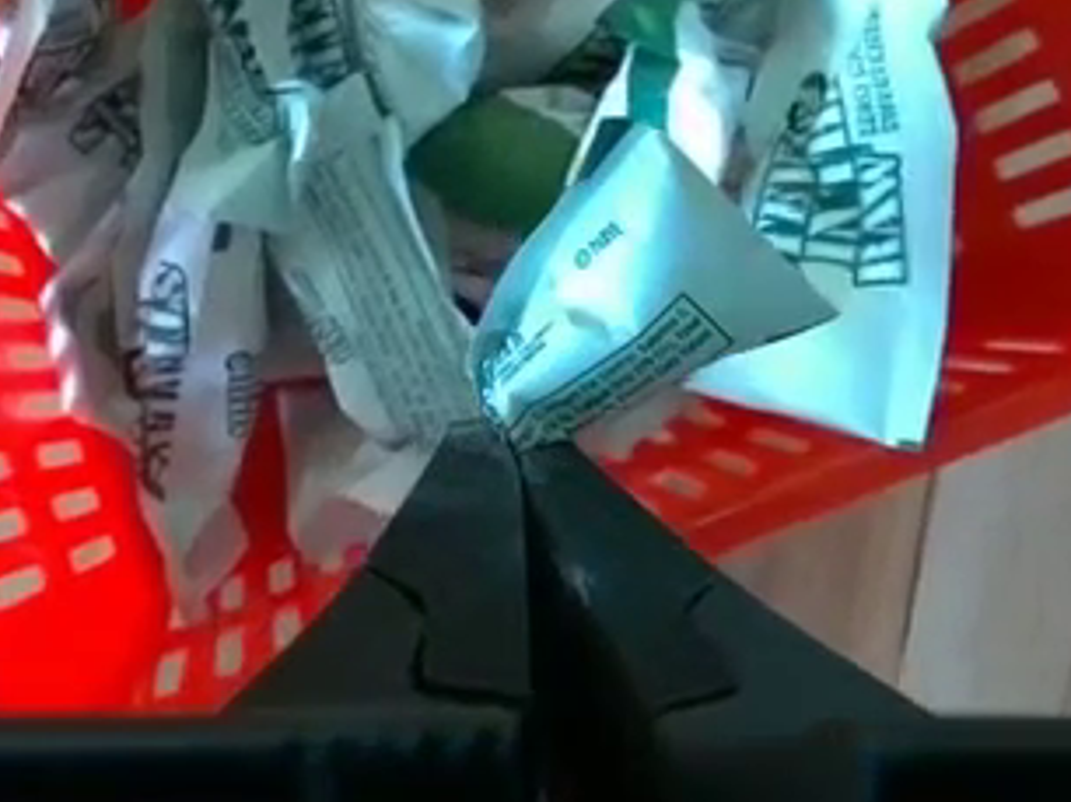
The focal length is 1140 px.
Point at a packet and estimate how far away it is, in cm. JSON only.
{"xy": [848, 113], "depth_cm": 12.8}
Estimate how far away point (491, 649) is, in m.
0.066
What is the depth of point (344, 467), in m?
0.154
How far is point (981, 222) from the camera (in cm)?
15.7
